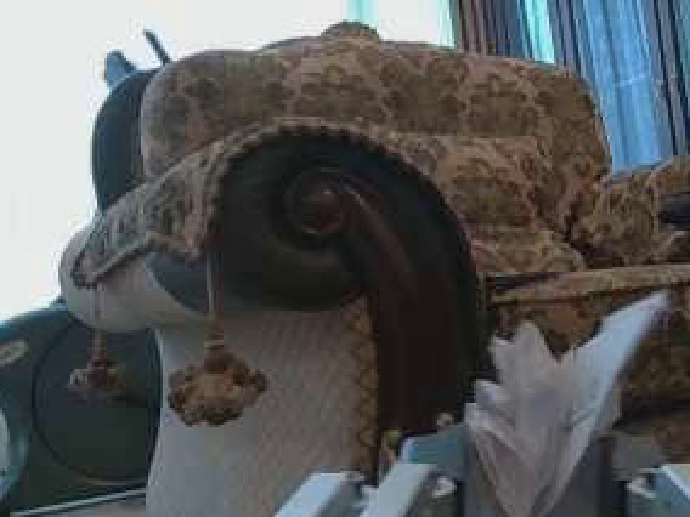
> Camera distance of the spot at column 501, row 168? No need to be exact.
~181 centimeters
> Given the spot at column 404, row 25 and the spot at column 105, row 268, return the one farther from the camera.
the spot at column 404, row 25
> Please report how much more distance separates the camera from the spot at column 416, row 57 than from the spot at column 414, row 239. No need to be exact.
~79 centimeters
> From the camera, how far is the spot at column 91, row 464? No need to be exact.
~270 centimeters
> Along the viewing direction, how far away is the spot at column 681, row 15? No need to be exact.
~317 centimeters
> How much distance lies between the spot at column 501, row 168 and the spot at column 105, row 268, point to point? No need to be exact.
~76 centimeters
